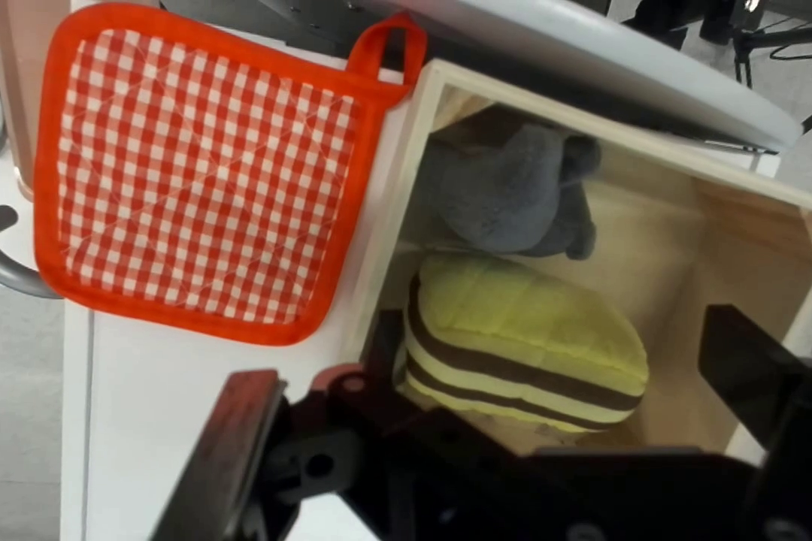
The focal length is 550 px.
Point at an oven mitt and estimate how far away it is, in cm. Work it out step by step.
Location: (202, 176)
Opposite edges: (37, 150), (366, 183)
Apparent size = √((366 − 37)² + (183 − 150)²) = 331 px
Physical size ≈ 10.9 cm
Depth = focal length × physical size / apparent size = 550 × 10.9 / 331 = 18.1 cm
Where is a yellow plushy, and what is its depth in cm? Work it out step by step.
Location: (529, 339)
Opposite edges: (512, 418), (541, 273)
Apparent size = √((541 − 512)² + (418 − 273)²) = 148 px
Physical size ≈ 4.9 cm
Depth = focal length × physical size / apparent size = 550 × 4.9 / 148 = 18.2 cm
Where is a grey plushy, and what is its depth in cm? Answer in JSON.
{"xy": [501, 187], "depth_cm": 15.4}
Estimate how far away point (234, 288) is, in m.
0.207
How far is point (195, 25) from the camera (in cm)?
18.0
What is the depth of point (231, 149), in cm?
19.3
